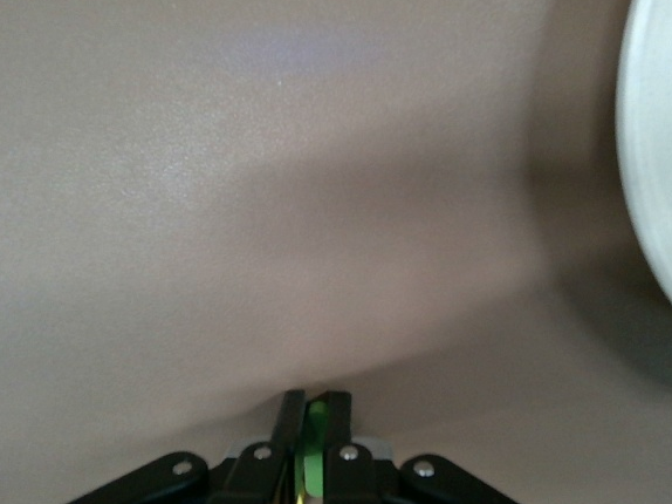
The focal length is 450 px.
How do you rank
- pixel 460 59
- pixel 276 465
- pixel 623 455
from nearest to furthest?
pixel 276 465, pixel 460 59, pixel 623 455

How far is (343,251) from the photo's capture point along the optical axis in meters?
0.147

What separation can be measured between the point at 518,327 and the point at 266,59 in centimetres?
11.7

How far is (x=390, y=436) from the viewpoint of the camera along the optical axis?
159 mm

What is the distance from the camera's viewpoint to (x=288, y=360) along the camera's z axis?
6.09 inches

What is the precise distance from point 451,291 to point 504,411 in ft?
0.158

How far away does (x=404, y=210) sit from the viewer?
0.471 ft

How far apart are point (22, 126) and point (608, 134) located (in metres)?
0.181

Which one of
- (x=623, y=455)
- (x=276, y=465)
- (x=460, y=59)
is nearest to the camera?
(x=276, y=465)

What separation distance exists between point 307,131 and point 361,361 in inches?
3.05

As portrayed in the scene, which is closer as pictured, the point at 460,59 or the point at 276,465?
the point at 276,465

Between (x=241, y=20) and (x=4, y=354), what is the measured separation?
0.453 feet

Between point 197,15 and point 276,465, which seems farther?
point 197,15

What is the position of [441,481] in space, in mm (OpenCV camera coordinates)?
(25, 53, 104)

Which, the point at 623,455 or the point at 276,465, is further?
the point at 623,455

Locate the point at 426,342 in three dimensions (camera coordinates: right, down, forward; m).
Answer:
(0.031, 0.031, 0.152)

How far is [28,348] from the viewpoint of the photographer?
0.519 ft

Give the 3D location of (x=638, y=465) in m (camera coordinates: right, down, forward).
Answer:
(0.108, 0.077, 0.157)

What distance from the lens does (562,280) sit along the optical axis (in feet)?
0.474

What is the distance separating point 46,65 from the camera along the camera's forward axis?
0.140 meters

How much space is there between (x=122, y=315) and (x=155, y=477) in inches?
2.52

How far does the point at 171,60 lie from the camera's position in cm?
13.8

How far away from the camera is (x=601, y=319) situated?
0.480ft
